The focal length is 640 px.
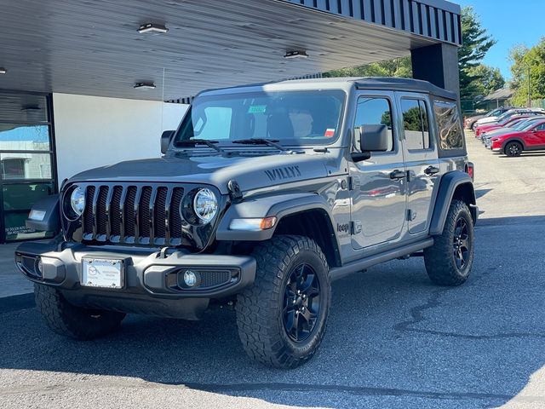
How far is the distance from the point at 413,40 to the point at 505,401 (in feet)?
28.2

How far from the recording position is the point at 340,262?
196 inches

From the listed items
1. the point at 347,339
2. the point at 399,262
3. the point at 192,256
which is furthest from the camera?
the point at 399,262

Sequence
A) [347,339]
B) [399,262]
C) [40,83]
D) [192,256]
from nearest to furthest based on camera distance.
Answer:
[192,256]
[347,339]
[399,262]
[40,83]

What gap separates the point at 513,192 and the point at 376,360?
1424 cm

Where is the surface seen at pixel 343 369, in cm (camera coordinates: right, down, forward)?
(49, 113, 441)

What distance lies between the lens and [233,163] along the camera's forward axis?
4492mm

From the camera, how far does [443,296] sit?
650 cm

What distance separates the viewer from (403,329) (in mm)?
5324

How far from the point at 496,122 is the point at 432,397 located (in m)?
34.6

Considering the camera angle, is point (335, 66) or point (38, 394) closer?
point (38, 394)

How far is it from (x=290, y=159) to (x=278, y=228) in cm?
51

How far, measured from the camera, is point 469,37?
5712 centimetres

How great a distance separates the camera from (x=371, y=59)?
42.9ft

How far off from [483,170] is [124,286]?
67.0ft

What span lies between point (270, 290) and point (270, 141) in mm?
1511

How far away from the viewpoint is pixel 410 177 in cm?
597

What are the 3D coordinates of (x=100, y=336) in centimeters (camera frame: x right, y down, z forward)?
(-141, 108, 528)

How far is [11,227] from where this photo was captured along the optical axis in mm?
13484

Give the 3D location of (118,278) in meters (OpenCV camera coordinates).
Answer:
(-0.97, 0.46, 4.05)

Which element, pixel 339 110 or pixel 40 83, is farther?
pixel 40 83

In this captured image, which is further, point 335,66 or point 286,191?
point 335,66

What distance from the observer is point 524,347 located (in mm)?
4762
